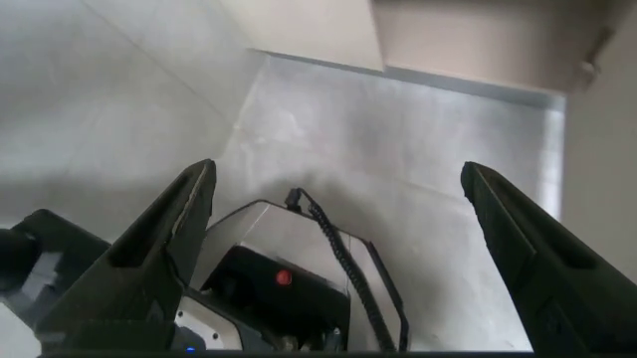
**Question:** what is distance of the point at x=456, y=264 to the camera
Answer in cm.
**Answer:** 72.3

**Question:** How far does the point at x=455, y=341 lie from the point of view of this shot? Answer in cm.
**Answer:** 69.7

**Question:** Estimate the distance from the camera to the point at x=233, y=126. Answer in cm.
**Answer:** 100.7

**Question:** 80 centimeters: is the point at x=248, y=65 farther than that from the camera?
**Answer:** yes

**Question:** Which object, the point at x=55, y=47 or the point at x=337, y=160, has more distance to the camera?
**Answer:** point at x=337, y=160

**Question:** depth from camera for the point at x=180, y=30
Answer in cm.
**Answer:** 76.4

